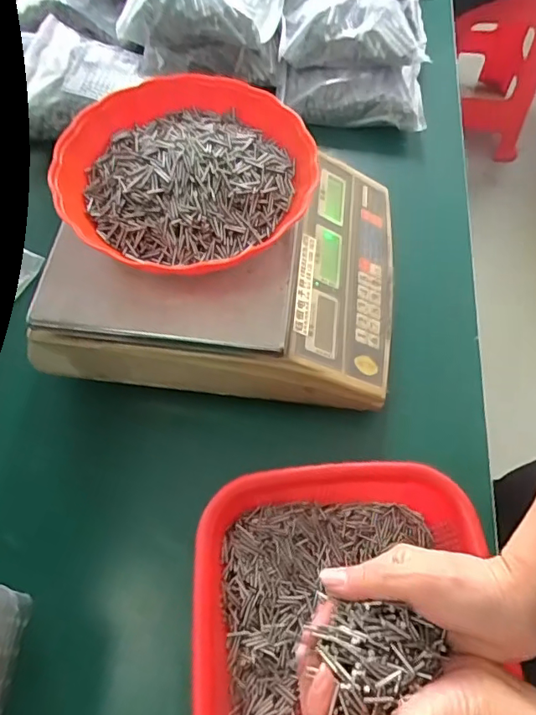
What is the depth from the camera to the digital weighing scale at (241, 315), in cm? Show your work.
Opposite edges: (36, 285), (393, 285)
Physical span across the line of sight ≈ 33.7 cm
Span in the image = 393 - 36 = 357 px
Focal length ≈ 530 px
Distance from the camera = focal length · physical span / span in the image = 530 · 33.7 / 357 = 50.0 cm
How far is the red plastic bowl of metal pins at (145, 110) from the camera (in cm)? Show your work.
Opposite edges: (48, 174), (320, 174)
Physical span across the line of sight ≈ 23.5 cm
Span in the image = 320 - 48 = 272 px
Distance from the camera = focal length · physical span / span in the image = 530 · 23.5 / 272 = 45.8 cm
